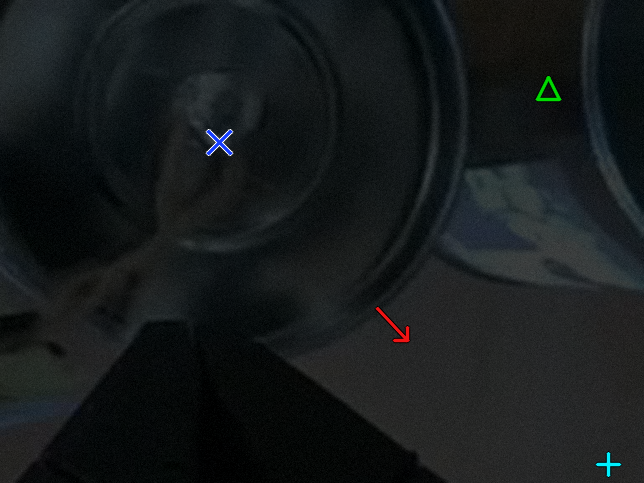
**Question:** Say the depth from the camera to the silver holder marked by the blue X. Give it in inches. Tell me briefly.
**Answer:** Depth: 6.5 in.

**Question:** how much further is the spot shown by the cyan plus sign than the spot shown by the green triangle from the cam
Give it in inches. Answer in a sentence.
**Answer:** I'd say 3.7 in.

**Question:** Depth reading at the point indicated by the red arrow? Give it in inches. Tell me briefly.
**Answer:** Roughly 10.5 in.

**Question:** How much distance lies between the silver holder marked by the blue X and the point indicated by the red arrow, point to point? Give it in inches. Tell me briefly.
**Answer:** Approximately 4.6 in.

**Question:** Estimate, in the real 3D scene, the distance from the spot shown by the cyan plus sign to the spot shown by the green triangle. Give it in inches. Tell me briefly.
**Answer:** Close to 5.0 in.

